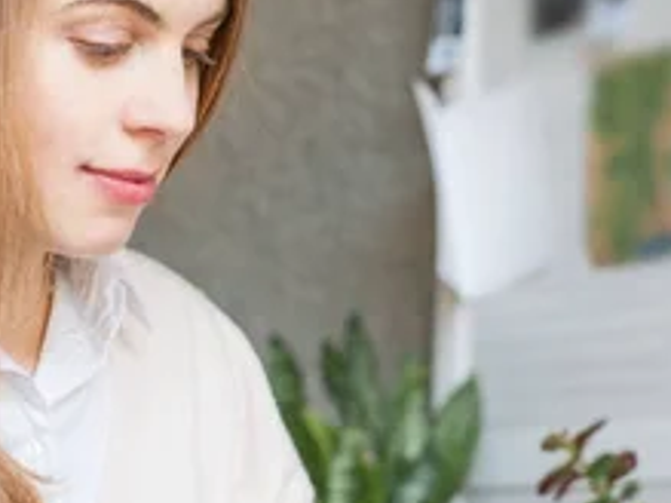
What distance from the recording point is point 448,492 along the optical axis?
3235 millimetres

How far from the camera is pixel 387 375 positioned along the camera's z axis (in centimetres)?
360

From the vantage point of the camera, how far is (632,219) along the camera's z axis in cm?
308

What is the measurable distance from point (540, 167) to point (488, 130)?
117 millimetres

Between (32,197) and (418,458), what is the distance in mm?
1814

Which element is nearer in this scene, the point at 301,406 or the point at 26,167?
the point at 26,167

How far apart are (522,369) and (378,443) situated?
0.76ft

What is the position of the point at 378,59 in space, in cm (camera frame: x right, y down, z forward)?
(7, -31, 371)

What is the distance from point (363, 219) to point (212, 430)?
2.00m

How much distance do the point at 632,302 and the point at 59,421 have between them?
1600mm

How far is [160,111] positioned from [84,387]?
285 mm

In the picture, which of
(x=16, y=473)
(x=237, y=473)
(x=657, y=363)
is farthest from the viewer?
(x=657, y=363)

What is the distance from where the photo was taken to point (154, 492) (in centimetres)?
161

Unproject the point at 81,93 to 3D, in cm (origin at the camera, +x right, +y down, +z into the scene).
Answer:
(-16, -10, 144)

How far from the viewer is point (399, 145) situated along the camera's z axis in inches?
144

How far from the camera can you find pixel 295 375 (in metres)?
3.34

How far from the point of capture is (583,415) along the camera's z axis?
10.3 feet

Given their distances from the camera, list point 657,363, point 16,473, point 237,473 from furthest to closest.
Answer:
point 657,363 > point 237,473 > point 16,473

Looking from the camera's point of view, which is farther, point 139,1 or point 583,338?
point 583,338

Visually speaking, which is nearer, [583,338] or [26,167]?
[26,167]

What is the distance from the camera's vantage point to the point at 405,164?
3632 mm

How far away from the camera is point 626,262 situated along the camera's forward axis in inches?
122

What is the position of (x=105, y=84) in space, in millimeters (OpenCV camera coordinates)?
(-144, -105, 1431)
